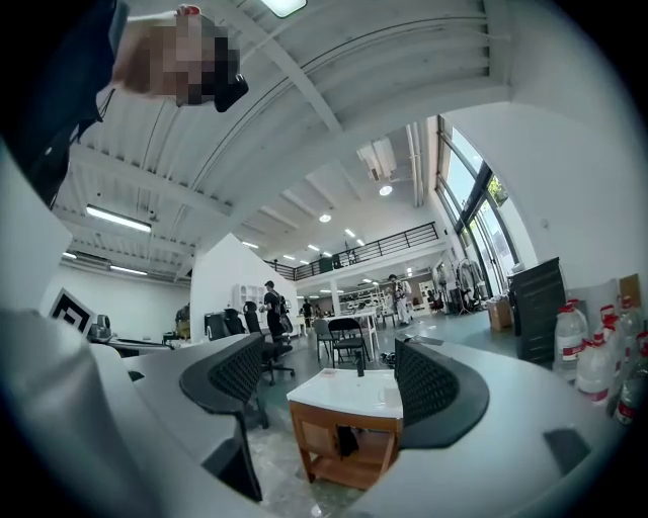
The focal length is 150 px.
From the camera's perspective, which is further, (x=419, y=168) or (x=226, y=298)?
(x=419, y=168)

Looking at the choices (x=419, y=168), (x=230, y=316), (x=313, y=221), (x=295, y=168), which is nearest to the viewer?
(x=295, y=168)

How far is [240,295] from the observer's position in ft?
11.760

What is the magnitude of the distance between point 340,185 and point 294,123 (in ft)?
16.769

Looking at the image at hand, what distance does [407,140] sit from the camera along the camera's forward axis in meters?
3.569

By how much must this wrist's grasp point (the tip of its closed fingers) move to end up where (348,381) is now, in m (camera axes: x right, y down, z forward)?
(0.139, 0.646, 0.625)

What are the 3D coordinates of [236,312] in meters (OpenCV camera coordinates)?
(-1.349, 0.795, 2.058)

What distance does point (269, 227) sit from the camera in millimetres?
7611

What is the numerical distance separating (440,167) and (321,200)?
4801mm

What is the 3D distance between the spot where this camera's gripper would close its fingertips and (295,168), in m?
1.619

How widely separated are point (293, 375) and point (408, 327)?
3.369m

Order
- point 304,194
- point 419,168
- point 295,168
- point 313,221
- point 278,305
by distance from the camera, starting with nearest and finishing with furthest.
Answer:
point 295,168
point 278,305
point 419,168
point 304,194
point 313,221

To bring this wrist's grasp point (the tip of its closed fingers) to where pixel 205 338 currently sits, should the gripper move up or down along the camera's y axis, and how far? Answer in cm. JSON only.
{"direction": "down", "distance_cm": 125.8}

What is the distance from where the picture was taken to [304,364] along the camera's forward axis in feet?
7.421

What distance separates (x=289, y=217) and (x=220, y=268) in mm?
4750

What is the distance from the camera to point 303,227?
7977 millimetres

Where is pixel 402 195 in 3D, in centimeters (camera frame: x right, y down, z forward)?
(338.1, -282.0, 603.7)

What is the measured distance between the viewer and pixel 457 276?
3.531m

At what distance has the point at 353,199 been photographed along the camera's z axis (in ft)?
21.978

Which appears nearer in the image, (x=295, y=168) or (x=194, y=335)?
(x=295, y=168)

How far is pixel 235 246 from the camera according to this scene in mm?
3918

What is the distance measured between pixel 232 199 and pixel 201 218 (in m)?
0.727

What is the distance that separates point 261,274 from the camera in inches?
181.96

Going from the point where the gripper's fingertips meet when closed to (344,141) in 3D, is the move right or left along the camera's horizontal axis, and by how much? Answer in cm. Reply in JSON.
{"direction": "right", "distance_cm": 17.7}

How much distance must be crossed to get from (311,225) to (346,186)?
2.746 m

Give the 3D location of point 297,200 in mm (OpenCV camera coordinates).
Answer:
(-1255, -2601, 6434)
